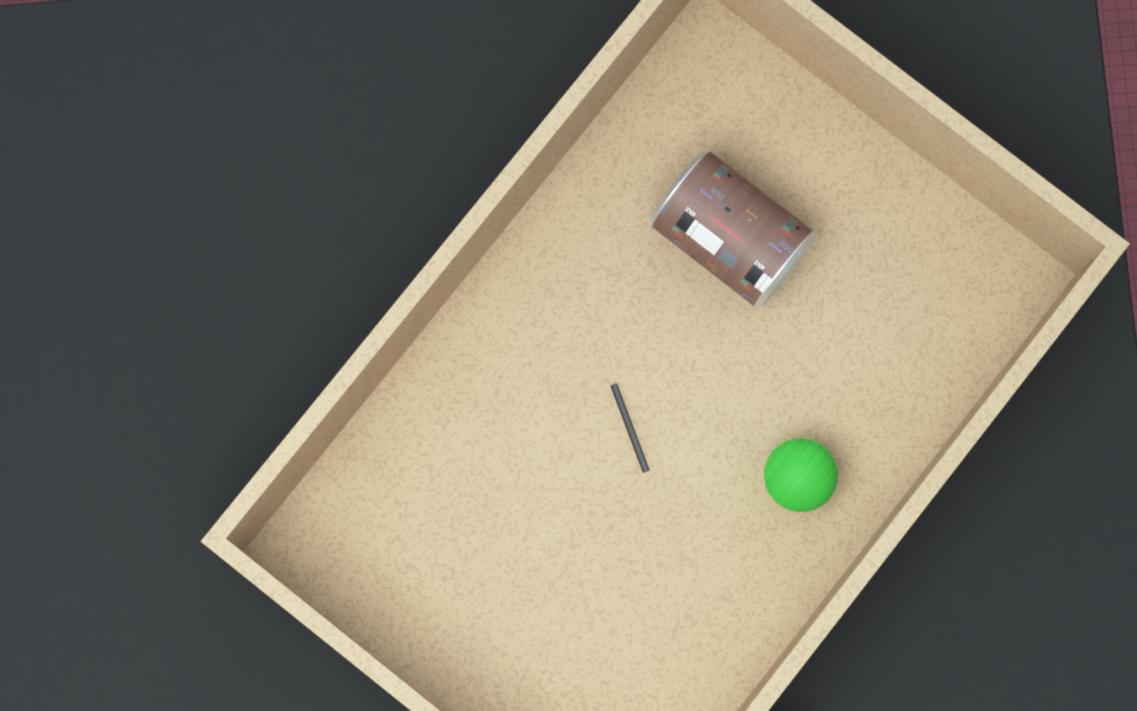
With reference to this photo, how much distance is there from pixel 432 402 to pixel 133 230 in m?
0.273

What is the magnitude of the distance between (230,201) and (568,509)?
36.2 centimetres

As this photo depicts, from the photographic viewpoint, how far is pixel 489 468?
2.095 m

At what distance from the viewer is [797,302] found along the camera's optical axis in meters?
2.116

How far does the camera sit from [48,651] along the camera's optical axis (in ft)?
6.808

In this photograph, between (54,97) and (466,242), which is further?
(54,97)

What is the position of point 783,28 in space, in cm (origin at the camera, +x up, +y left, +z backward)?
(25.4, -16.7, -209.4)

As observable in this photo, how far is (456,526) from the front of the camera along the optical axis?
208.8cm

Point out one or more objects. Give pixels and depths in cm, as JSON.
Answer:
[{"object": "ball", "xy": [800, 475], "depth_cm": 203.9}, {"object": "can", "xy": [732, 228], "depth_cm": 204.9}]

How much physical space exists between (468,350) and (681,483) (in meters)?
0.196

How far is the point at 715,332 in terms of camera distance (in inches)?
83.14

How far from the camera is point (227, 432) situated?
6.894 ft

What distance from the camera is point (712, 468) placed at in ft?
6.875

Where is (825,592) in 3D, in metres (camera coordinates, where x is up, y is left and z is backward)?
(-0.183, -0.199, -2.082)

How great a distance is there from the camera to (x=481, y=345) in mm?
2109

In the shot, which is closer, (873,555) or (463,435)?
(873,555)

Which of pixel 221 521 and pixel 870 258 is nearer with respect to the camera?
pixel 221 521

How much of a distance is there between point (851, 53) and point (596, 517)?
15.98 inches
